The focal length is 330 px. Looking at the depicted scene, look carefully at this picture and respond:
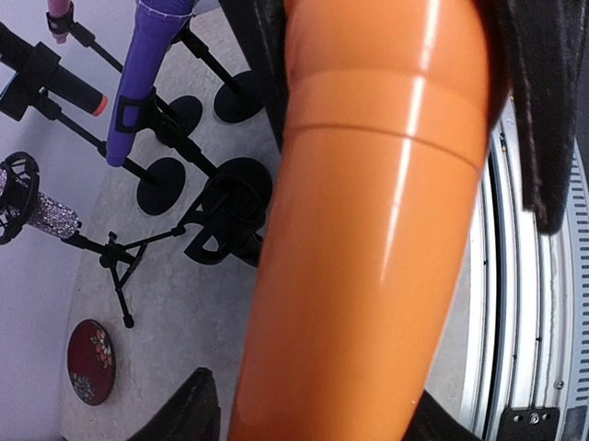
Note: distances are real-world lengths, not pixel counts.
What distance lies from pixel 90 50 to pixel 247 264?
610mm

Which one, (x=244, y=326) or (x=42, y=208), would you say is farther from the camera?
(x=244, y=326)

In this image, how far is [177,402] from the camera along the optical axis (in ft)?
0.231

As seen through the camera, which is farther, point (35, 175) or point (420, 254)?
point (35, 175)

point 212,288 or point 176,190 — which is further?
point 176,190

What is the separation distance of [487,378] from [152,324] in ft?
1.530

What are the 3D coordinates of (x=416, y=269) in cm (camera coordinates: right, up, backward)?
(1.7, -0.7, -4.3)

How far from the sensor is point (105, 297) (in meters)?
0.519

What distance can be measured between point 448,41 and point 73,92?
442 mm

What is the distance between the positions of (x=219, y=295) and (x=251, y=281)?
5.3 centimetres

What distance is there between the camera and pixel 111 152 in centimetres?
31.5

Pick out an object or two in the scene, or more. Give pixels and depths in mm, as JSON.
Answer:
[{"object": "red dish", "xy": [90, 360], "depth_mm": 477}, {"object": "purple microphone", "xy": [152, 55], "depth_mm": 233}]

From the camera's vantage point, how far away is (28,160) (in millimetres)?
241

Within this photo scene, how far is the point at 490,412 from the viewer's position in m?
0.265

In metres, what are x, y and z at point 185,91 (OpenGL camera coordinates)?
(-0.236, 0.278, -0.633)

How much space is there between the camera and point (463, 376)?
29.1cm

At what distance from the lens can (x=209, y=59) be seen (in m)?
0.453

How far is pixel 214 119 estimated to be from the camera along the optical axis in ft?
1.839
